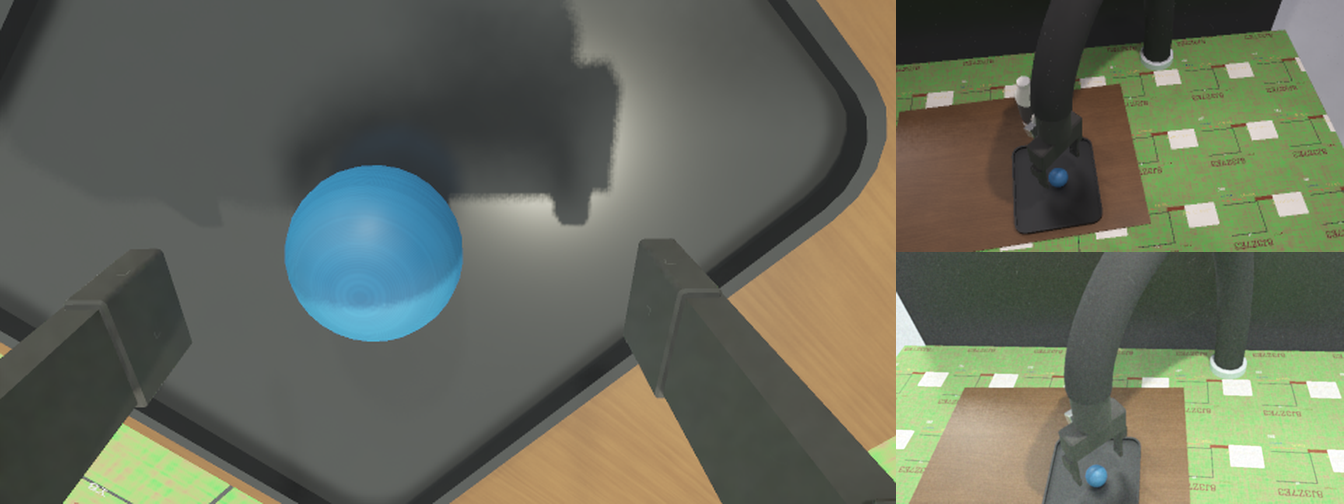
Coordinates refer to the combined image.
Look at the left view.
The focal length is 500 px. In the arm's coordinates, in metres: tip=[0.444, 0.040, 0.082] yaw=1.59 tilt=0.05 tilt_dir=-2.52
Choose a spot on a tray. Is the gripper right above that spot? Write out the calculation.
Tray: at (452, 107)
Where the gripper would land: (405, 288)
Gap right in the picture: about 0.010 m
Gap up in the picture: about 0.030 m
Picture right, in the arm's axes = (cos(yaw), sin(yaw)) = (cos(1.59), sin(1.59)) = (-0.019, 1.000)
Picture up, in the arm's axes = (-sin(yaw), cos(yaw)) = (-1.000, -0.019)
Move = gap right * picture right + gap up * picture up = 0.010 * (-0.019, 1.000) + 0.030 * (-1.000, -0.019) = (-0.030, 0.009) m
New position = tip + move = (0.444, 0.040) + (-0.030, 0.009) = (0.414, 0.049) m
Distance to move = sqrt((-0.030)^2 + 0.009^2) = 0.031 m
Lined up (within 0.02 m)? 0.031 >= 0.02, so no
